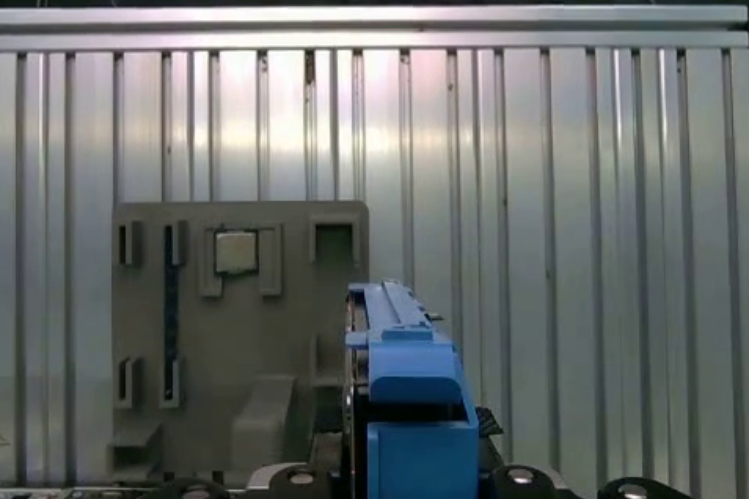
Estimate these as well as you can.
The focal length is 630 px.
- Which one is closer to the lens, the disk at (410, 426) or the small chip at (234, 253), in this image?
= disk
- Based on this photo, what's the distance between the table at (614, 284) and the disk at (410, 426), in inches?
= 18.0
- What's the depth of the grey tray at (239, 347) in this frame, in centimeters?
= 50.5
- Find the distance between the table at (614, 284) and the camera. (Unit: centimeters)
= 52.5
